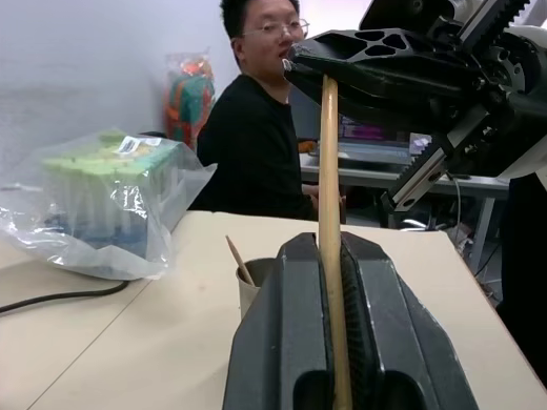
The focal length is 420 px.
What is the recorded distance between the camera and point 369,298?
0.223 feet

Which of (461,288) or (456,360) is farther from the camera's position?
(461,288)

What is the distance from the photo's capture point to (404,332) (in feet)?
0.207

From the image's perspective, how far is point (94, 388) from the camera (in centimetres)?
33.7

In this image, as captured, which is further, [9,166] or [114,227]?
[9,166]

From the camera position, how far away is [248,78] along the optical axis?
1.061 metres

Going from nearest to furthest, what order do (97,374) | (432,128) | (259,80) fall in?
(432,128), (97,374), (259,80)

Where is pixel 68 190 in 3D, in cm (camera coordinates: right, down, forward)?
(-24.7, -1.7, 51.4)

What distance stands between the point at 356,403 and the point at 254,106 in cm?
100.1

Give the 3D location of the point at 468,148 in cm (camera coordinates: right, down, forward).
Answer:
(7.8, -2.3, 16.4)

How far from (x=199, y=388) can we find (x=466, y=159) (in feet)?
0.920

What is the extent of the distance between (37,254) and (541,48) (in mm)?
506

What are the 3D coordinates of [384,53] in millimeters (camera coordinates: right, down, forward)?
(37, -50, 137)

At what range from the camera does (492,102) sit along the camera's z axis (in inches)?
5.96

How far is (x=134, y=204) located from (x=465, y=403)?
0.490 meters

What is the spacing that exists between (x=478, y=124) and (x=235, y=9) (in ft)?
3.129

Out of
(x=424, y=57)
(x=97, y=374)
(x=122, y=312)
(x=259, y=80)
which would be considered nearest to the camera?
(x=424, y=57)

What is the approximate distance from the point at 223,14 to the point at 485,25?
0.961 m

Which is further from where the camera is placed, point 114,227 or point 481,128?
point 114,227

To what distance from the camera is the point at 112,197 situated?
0.516 metres

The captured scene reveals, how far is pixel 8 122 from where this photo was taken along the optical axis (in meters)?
0.702

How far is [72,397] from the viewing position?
32.6 centimetres

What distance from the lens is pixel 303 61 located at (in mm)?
129
